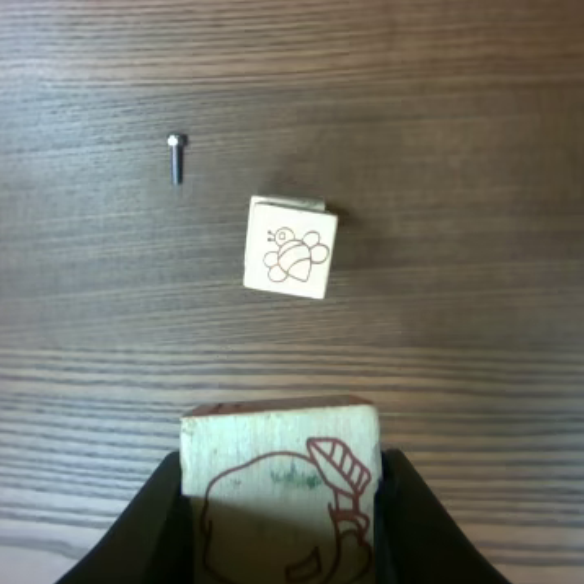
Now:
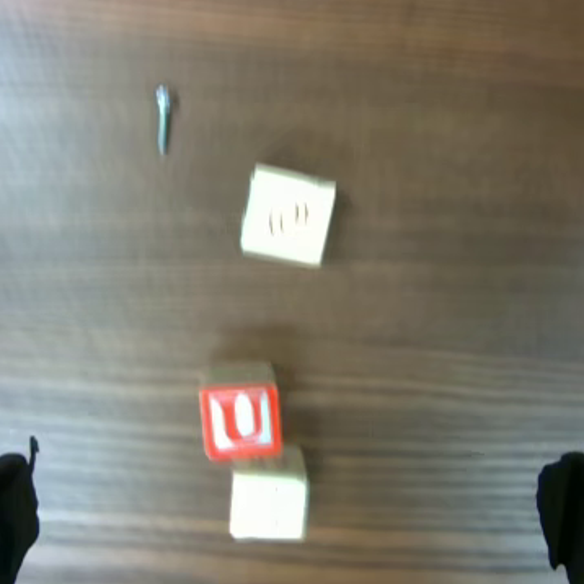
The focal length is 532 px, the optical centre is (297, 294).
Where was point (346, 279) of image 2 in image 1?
[355, 290]
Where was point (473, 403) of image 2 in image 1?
[490, 397]
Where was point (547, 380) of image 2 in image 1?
[565, 373]
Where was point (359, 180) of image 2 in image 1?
[357, 195]
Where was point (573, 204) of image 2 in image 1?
[576, 197]
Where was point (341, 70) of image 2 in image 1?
[331, 95]
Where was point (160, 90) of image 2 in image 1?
[170, 133]
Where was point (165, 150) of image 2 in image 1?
[179, 184]
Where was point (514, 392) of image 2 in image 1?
[531, 385]
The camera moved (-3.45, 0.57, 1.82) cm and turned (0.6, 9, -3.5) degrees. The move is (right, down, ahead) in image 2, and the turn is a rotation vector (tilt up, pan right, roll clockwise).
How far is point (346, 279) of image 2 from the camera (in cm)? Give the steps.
Same point in image 1: (355, 290)
Lens distortion: small
With the camera's turn undone = (355, 290) rotated by (-0.6, -9, 3.5) degrees = (271, 297)
Disparity in x = 271 - 346 = -75 px
Pixels from centre = 271 - 297 = -26 px
Depth = (focal length * move right - pixels from centre * move ahead) / disparity = (532 * (-3.45) - (-26) * 1.82) / (-75) = (-1835.4 - (-47.32)) / (-75) = -1788.08 / (-75) = 23.8 cm
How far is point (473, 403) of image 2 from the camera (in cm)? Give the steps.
Same point in image 1: (490, 397)
Lens distortion: small
With the camera's turn undone = (490, 397) rotated by (-0.6, -9, 3.5) degrees = (394, 407)
Disparity in x = 394 - 473 = -79 px
Pixels from centre = 394 - 297 = 97 px
Depth = (focal length * move right - pixels from centre * move ahead) / disparity = (532 * (-3.45) - 97 * 1.82) / (-79) = (-1835.4 - 176.54) / (-79) = -2011.94 / (-79) = 25.5 cm
